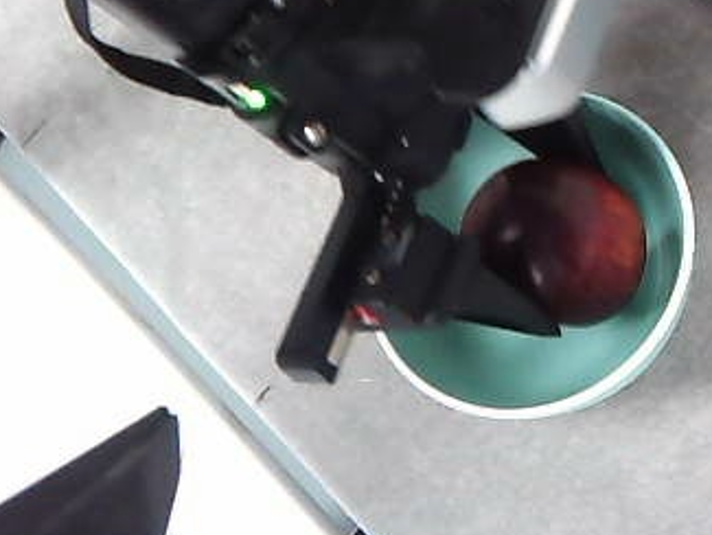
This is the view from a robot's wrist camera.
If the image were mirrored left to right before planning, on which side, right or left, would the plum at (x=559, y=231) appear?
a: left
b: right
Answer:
a
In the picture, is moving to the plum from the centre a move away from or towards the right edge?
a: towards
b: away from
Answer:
a
